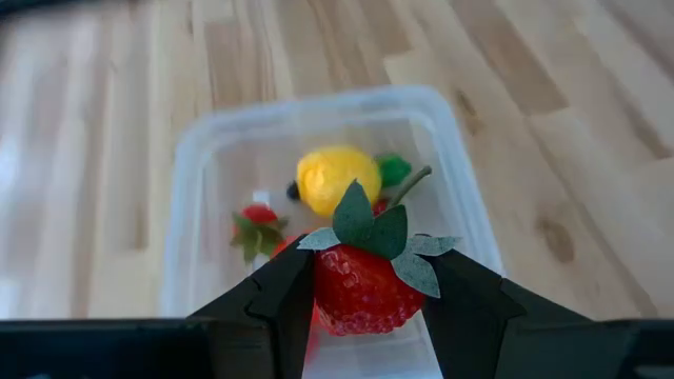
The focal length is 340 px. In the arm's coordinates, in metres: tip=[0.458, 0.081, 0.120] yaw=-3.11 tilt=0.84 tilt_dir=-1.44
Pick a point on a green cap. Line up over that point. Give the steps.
Green cap: pixel (370, 223)
Going straight down, the gripper lands at: (371, 252)
Gap right in the image ≈ 0.000 m
Gap up in the image ≈ 0.002 m
Image right, in the arm's axes = (cos(yaw), sin(yaw)) = (cos(-3.11), sin(-3.11)) = (-1.000, -0.032)
Image up, in the arm's axes = (-sin(yaw), cos(yaw)) = (0.032, -1.000)
Move = gap right · image right + gap up · image up = 0.000 · (-1.000, -0.032) + 0.002 · (0.032, -1.000) = (0.000, -0.002) m
New position = tip + move = (0.458, 0.081) + (0.000, -0.002) = (0.458, 0.079) m
Distance to move = √(0.000² + (-0.002)²) = 0.002 m
Already lined up (within 0.02 m)? 0.002 < 0.02, so yes
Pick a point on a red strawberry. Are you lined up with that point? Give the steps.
Red strawberry: pixel (363, 293)
Going straight down, the gripper lands at: (371, 252)
Gap right in the image ≈ -0.003 m
Gap up in the image ≈ -0.016 m
Image right, in the arm's axes = (cos(yaw), sin(yaw)) = (cos(-3.11), sin(-3.11)) = (-1.000, -0.032)
Image up, in the arm's axes = (-sin(yaw), cos(yaw)) = (0.032, -1.000)
Move = gap right · image right + gap up · image up = -0.003 · (-1.000, -0.032) + (-0.016) · (0.032, -1.000) = (0.002, 0.016) m
New position = tip + move = (0.458, 0.081) + (0.002, 0.016) = (0.460, 0.097) m
Distance to move = √(0.002² + 0.016²) = 0.016 m
Lined up (within 0.02 m)? 0.016 < 0.02, so yes
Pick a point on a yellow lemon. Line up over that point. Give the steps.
Yellow lemon: pixel (338, 176)
Going straight down, the gripper lands at: (371, 252)
Gap right in the image ≈ -0.020 m
Gap up in the image ≈ 0.074 m
Image right, in the arm's axes = (cos(yaw), sin(yaw)) = (cos(-3.11), sin(-3.11)) = (-1.000, -0.032)
Image up, in the arm's axes = (-sin(yaw), cos(yaw)) = (0.032, -1.000)
Move = gap right · image right + gap up · image up = -0.020 · (-1.000, -0.032) + 0.074 · (0.032, -1.000) = (0.022, -0.073) m
New position = tip + move = (0.458, 0.081) + (0.022, -0.073) = (0.480, 0.008) m
Distance to move = √(0.022² + (-0.073)²) = 0.076 m
Already lined up (within 0.02 m)? 0.076 ≥ 0.02, so no
